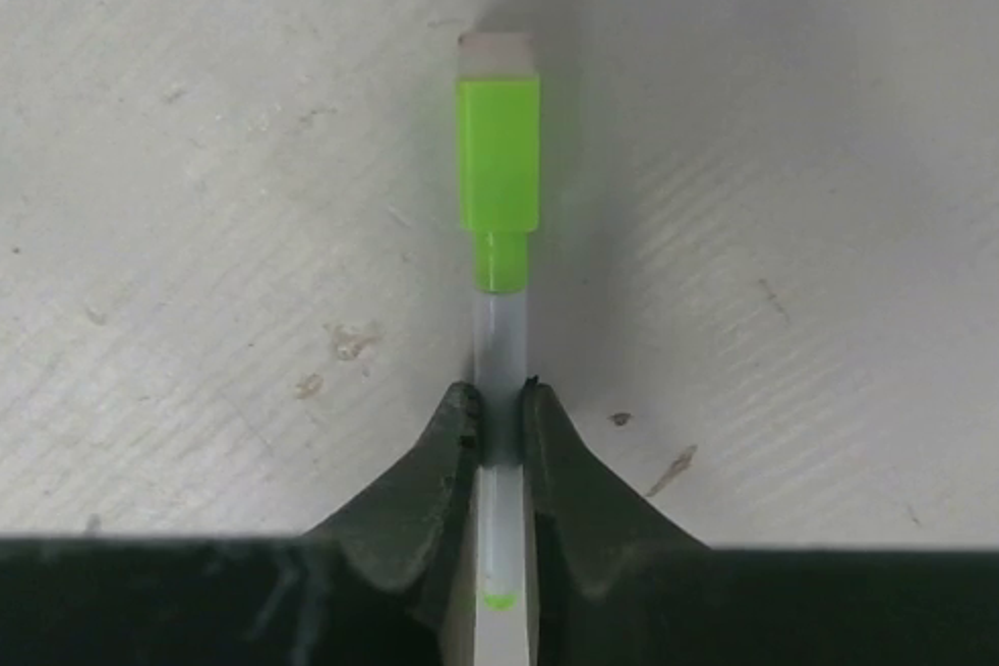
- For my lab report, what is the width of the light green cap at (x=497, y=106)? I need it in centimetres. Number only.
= 1.2
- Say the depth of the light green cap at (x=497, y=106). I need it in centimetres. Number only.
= 11.7
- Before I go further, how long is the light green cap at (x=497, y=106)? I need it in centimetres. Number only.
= 3.6
